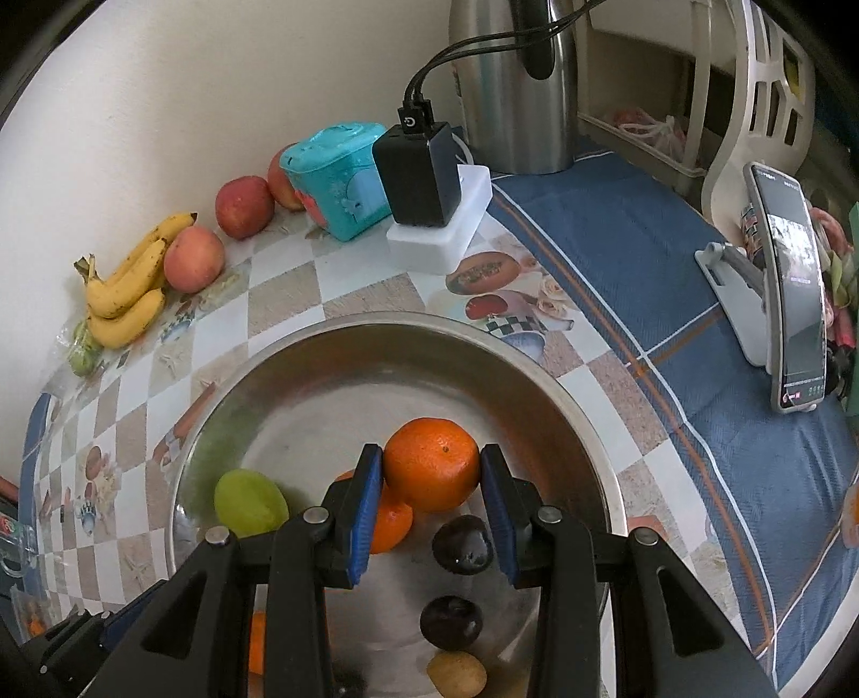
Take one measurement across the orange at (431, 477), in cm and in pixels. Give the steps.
Physical size ≈ 3.6 cm
Opposite edges: (431, 417), (431, 511)
Size in pixels = 511 - 417 = 94 px
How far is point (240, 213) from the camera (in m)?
0.284
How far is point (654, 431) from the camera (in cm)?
14.3
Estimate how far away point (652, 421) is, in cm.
14.6
